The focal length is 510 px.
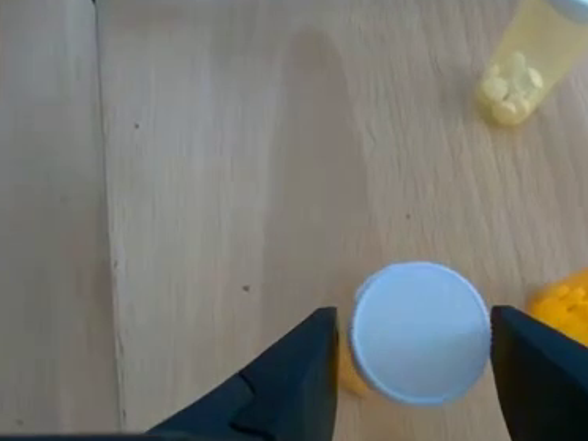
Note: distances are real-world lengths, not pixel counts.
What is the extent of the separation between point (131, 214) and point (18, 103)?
0.23 meters

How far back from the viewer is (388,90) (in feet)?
0.60

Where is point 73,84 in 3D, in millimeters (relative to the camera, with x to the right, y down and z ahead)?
(-137, -85, 349)

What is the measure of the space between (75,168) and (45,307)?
84mm

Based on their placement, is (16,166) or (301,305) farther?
(16,166)

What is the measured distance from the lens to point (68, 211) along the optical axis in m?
0.32

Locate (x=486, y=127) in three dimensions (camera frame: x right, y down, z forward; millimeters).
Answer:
(70, -34, 179)

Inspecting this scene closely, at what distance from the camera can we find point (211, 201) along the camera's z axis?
165 millimetres

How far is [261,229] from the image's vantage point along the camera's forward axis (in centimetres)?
16.3

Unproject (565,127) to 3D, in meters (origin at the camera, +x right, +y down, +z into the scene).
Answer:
(0.102, -0.035, 0.179)

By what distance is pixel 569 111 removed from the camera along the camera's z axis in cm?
18.2

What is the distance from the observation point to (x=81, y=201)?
323mm

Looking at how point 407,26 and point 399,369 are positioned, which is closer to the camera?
point 399,369

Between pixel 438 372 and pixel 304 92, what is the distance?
120mm

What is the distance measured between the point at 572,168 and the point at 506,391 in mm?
116

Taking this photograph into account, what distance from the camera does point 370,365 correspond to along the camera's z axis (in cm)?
8.6

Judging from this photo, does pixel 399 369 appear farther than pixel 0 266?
No

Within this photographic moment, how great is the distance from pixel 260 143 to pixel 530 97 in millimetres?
93

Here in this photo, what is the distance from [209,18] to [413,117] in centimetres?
8.0

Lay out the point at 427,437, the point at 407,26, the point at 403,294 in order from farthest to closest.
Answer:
the point at 407,26 → the point at 427,437 → the point at 403,294

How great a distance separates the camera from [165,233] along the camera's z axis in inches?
6.33

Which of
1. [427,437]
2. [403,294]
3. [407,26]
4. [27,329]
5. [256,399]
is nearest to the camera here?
[256,399]

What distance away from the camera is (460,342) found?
87mm
